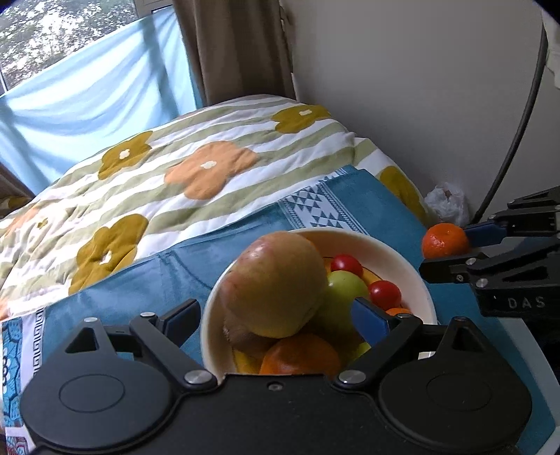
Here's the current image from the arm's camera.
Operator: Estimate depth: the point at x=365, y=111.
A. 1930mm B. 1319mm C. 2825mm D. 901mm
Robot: D
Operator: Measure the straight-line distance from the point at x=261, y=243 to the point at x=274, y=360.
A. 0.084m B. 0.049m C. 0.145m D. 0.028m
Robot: A
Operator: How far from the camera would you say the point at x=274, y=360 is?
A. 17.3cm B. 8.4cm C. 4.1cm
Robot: A
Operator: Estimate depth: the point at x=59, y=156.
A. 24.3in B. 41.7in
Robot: B
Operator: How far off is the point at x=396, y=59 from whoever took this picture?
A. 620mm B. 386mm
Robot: A
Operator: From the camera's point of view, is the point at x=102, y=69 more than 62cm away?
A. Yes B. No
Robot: A
